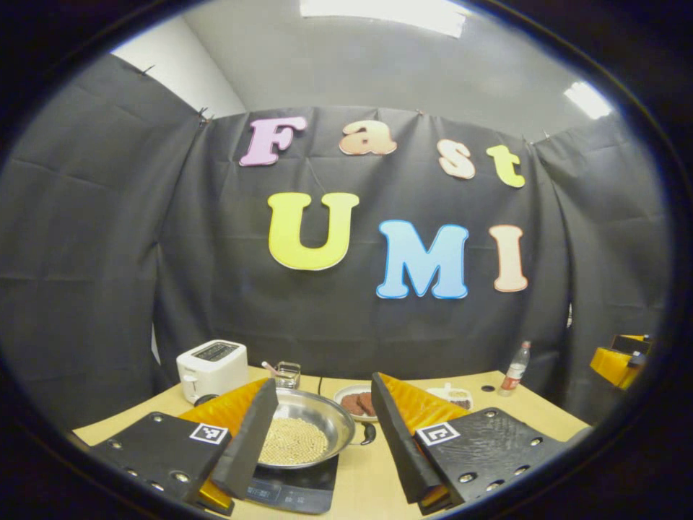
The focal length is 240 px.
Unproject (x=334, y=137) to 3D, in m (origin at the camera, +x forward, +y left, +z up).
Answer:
(0.953, 0.042, 0.659)

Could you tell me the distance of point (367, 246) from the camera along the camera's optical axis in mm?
859

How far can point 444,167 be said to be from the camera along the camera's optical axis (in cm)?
93.1

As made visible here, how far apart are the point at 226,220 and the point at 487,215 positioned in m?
1.142

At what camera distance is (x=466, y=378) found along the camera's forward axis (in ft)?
2.401

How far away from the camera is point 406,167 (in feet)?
3.023

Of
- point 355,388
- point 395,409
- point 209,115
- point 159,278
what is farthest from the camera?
point 209,115

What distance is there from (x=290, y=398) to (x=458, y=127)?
152.9 cm

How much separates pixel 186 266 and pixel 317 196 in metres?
0.645

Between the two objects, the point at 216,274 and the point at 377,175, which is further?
the point at 377,175

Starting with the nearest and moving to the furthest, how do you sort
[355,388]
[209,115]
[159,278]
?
[355,388]
[159,278]
[209,115]

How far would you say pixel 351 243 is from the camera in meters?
0.859

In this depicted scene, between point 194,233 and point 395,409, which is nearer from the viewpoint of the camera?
point 395,409

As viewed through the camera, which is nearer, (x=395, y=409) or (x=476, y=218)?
(x=395, y=409)

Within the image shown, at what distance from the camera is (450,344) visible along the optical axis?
0.799 m

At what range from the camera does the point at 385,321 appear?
818 mm

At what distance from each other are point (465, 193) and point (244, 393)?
1.092 m

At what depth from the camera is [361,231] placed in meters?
0.867

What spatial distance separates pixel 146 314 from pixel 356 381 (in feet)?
2.974

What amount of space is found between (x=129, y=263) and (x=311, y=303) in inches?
30.29

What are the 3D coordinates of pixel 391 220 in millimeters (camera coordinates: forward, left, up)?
(879, -178, 174)

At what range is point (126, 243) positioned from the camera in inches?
23.47

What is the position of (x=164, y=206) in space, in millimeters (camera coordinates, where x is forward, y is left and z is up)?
(797, 835, 294)
